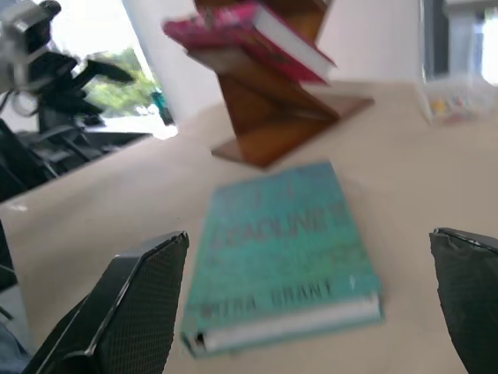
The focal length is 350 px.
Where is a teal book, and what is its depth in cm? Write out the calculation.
Position in the image: (282, 249)
Opposite edges: (194, 273), (361, 239)
Size in the image = sqrt((361 - 194)^2 + (273 - 239)^2) = 170 px
Real size ≈ 15.6 cm
Distance from the camera = focal length * real size / size in the image = 350 * 15.6 / 170 = 32.1 cm
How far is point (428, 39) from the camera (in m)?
0.84
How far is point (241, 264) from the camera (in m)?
0.32
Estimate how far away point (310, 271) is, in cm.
29.3
